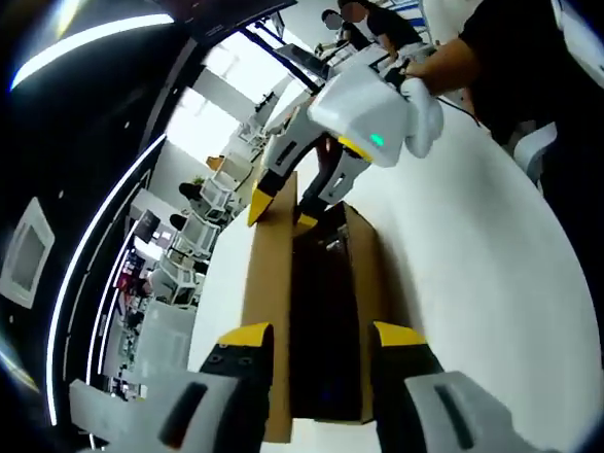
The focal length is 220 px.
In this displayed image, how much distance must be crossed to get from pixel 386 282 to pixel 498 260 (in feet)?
0.588

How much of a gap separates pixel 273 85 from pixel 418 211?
4.793m

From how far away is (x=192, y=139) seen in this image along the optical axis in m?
4.803

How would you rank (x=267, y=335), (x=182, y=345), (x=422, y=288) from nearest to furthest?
(x=267, y=335) → (x=422, y=288) → (x=182, y=345)

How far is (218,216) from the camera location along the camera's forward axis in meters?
3.354

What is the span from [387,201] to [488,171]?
7.99 inches

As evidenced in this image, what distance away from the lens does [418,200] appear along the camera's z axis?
12.95 inches

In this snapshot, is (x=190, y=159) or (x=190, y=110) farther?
(x=190, y=159)

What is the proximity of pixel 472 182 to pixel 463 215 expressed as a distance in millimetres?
59

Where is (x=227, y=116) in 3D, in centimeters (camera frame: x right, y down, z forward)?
(-180.4, -261.3, 446.0)

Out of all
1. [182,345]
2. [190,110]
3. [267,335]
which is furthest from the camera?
[190,110]

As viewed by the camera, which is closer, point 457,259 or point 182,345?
point 457,259

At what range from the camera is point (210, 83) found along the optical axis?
383.1 cm

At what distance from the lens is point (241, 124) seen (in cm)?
455.3

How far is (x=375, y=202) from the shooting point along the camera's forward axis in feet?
1.363

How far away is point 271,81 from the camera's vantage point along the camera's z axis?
386.9cm

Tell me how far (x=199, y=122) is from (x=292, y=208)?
220.75 inches

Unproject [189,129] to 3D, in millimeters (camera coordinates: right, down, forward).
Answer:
(-2931, -2506, 4612)

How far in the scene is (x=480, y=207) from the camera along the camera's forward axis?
0.748 ft

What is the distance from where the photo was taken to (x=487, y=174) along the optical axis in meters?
0.229

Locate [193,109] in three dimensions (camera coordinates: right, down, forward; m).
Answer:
(-2.700, -2.865, 4.247)

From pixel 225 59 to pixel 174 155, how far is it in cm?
296.1

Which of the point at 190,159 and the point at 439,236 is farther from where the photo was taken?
the point at 190,159
